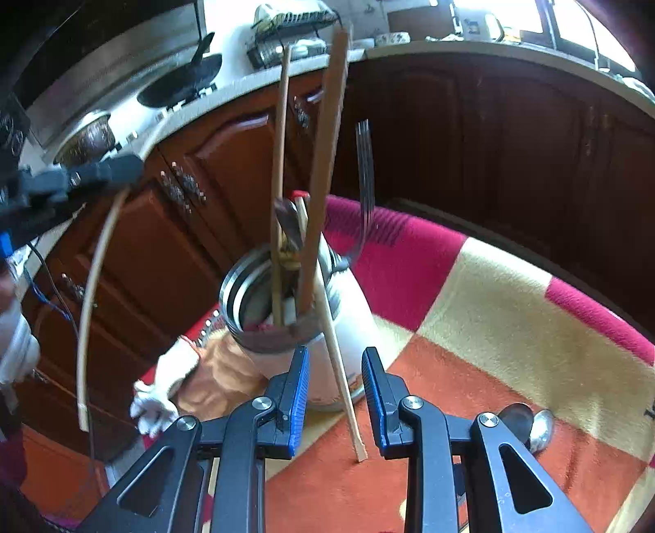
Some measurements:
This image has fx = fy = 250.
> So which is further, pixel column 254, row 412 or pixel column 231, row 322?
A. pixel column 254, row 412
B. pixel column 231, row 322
B
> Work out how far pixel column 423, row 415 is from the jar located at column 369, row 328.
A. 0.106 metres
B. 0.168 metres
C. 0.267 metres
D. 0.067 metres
A
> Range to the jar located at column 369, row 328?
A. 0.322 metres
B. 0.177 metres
B
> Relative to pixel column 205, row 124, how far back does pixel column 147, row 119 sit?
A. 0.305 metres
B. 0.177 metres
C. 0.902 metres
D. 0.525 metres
B
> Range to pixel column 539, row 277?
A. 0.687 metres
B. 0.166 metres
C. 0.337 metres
B
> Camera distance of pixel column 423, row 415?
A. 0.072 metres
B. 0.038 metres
A
